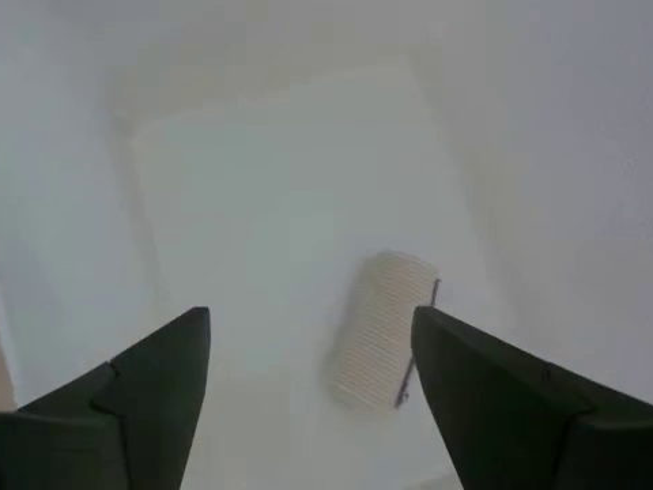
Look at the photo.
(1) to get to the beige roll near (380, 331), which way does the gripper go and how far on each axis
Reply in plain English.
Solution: It needs 6.6 centimetres to the right, 10.6 centimetres down and 17.1 centimetres forward.
